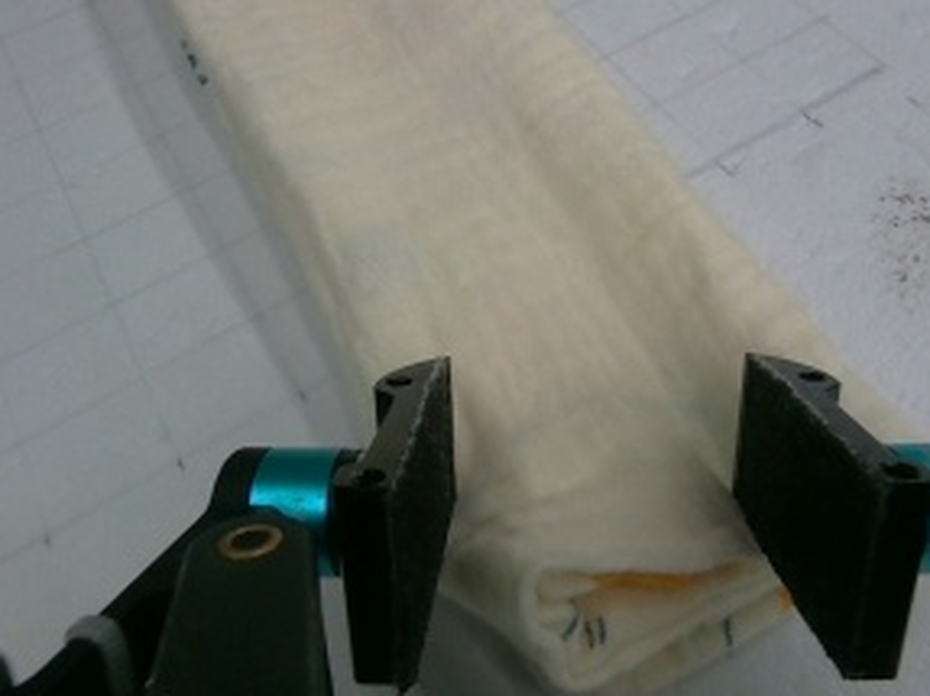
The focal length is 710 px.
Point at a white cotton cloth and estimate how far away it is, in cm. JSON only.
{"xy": [513, 247], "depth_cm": 12.5}
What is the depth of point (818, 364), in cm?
10.9
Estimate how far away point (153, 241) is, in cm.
14.4
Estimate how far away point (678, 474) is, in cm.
9.8
